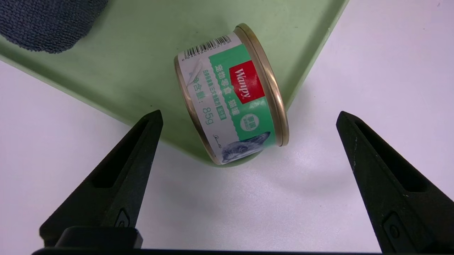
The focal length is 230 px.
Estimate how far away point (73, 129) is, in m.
0.15
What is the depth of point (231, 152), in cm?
11.2
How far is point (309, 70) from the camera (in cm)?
16.2
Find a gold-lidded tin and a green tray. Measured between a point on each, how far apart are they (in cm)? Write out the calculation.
Gold-lidded tin: at (222, 67), depth ~ 9.6 cm
Green tray: at (114, 72), depth ~ 15.0 cm
Offset across the image ~ 7.3 cm
Depth offset = 15.0 - 9.6 = 5.4 cm
Distance = sqrt(offset across the image**2 + depth offset**2) = sqrt(7.3**2 + 5.4**2) = 9.1 cm
